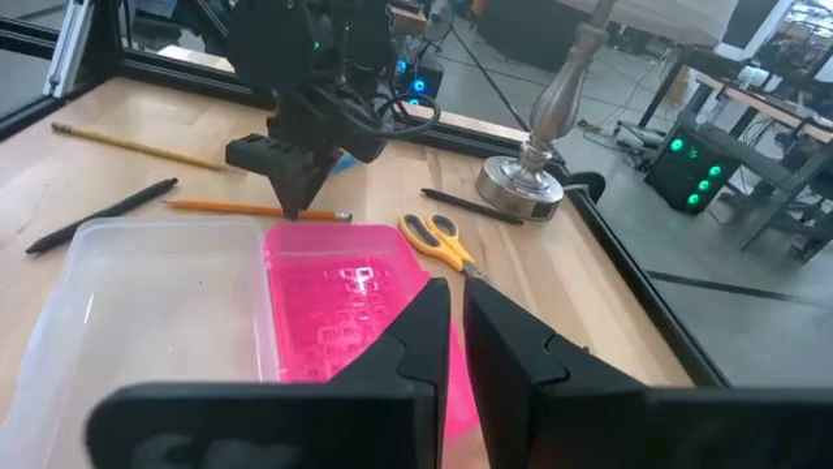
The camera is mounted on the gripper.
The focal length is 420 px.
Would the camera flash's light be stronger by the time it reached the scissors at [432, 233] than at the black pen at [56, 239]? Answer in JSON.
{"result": "no"}
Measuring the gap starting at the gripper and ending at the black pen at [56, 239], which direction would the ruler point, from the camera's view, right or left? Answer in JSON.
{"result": "left"}
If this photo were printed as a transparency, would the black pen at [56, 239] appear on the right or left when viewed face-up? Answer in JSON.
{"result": "left"}
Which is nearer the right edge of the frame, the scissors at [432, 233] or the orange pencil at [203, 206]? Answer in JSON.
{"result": "the scissors"}
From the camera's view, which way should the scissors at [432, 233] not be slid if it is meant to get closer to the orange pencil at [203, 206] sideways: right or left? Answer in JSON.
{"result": "right"}
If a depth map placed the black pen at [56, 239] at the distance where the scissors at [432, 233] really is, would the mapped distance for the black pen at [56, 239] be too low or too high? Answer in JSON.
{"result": "too high"}
